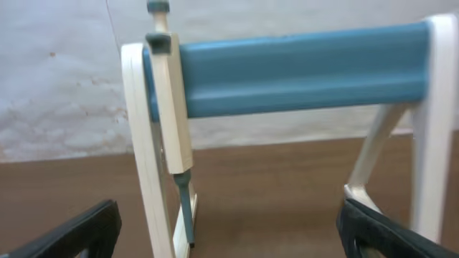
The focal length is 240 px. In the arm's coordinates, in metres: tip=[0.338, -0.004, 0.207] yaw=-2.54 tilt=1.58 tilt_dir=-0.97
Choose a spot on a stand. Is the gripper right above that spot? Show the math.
Stand: pixel (302, 68)
Spot straight below the gripper: below the image
Gap right in the image ~ 0.067 m
Gap up in the image ~ 0.148 m
Image right, in the arm's axes = (cos(yaw), sin(yaw)) = (cos(-2.54), sin(-2.54)) = (-0.824, -0.566)
Image up, in the arm's axes = (-sin(yaw), cos(yaw)) = (0.566, -0.824)
Move = gap right * image right + gap up * image up = 0.067 * (-0.824, -0.566) + 0.148 * (0.566, -0.824) = (0.029, -0.160) m
Target = tip + move = (0.338, -0.004) + (0.029, -0.160) = (0.367, -0.164) m
Distance to move = sqrt(0.029**2 + (-0.160)**2) = 0.163 m
Lined up (within 0.02 m)? 0.163 >= 0.02, so no
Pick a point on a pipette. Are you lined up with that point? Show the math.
Pipette: pixel (172, 114)
Spot straight below the gripper: below the image
Gap right in the image ~ -0.052 m
Gap up in the image ~ 0.118 m
Image right, in the arm's axes = (cos(yaw), sin(yaw)) = (cos(-2.54), sin(-2.54)) = (-0.824, -0.566)
Image up, in the arm's axes = (-sin(yaw), cos(yaw)) = (0.566, -0.824)
Move = gap right * image right + gap up * image up = -0.052 * (-0.824, -0.566) + 0.118 * (0.566, -0.824) = (0.110, -0.068) m
Target = tip + move = (0.338, -0.004) + (0.110, -0.068) = (0.448, -0.072) m
Distance to move = sqrt(0.110**2 + (-0.068)**2) = 0.129 m
Lined up (within 0.02 m)? 0.129 >= 0.02, so no
